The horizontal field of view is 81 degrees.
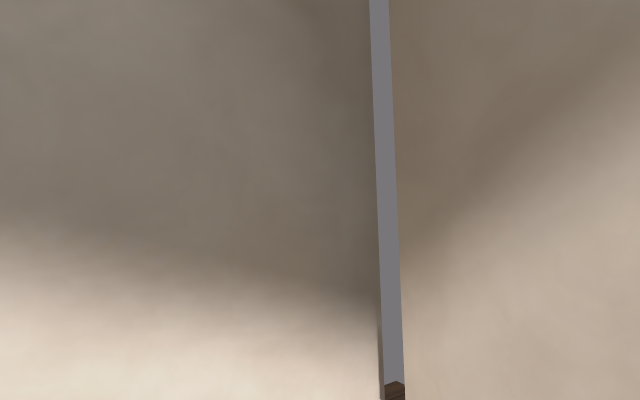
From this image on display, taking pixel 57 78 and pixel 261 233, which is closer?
pixel 57 78

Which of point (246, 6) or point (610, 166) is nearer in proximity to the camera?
point (610, 166)

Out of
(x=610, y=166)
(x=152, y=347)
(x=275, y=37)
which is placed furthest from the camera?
(x=275, y=37)

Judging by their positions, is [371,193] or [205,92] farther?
[371,193]

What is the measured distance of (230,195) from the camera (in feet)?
3.578

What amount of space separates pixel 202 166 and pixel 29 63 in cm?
43.8

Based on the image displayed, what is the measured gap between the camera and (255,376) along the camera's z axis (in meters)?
1.098

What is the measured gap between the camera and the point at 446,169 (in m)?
0.967

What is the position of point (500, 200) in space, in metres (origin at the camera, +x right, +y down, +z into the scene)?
(0.404, 0.001, 0.847)

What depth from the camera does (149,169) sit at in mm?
974

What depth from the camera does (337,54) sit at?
134.2cm

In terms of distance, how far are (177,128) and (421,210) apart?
0.698m

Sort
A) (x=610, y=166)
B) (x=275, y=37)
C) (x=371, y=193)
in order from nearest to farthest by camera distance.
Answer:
(x=610, y=166) → (x=275, y=37) → (x=371, y=193)

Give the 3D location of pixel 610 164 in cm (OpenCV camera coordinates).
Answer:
(51.9, -6.3, 67.6)

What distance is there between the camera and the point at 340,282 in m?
1.288

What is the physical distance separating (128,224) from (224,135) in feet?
1.156

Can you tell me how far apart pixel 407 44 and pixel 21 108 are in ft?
3.189

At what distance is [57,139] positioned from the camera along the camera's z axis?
869 millimetres

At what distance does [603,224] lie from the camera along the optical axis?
0.684 m

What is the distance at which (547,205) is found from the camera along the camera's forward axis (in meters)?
0.764

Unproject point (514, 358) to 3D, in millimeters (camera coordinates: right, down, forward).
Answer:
(421, 343, 819)

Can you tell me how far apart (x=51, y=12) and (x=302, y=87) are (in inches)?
26.78

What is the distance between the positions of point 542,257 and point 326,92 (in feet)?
2.762
